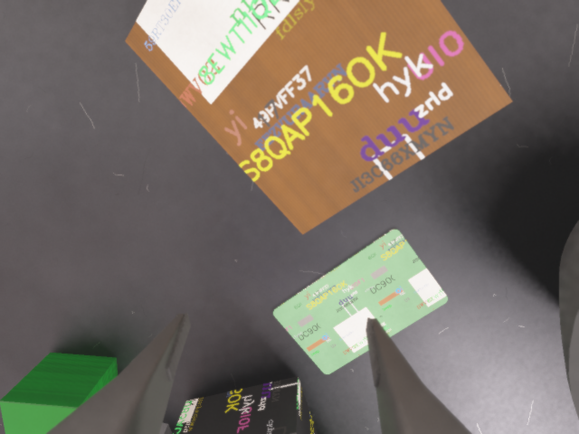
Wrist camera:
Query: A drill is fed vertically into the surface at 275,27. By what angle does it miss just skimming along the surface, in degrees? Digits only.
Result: 66
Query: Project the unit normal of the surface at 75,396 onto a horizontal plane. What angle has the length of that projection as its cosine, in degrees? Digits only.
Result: 0
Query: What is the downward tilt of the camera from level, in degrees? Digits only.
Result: 74
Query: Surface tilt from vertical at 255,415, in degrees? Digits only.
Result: 0
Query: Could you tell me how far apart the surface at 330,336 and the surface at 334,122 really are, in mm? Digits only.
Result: 125
